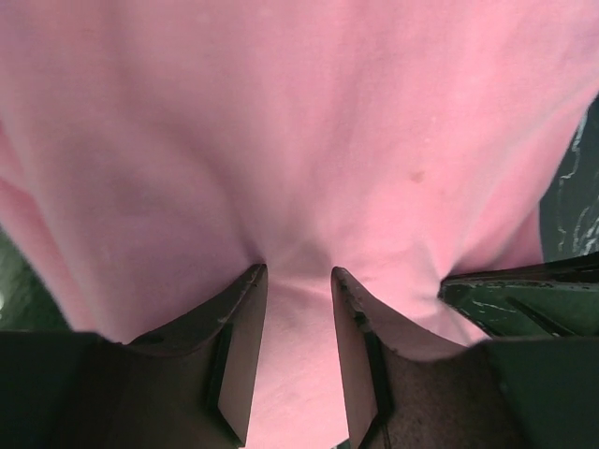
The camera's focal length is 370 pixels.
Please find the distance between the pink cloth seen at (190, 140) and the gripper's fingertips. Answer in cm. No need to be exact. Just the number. 7
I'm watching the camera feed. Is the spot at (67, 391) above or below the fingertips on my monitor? below
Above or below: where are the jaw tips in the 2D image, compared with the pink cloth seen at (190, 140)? below
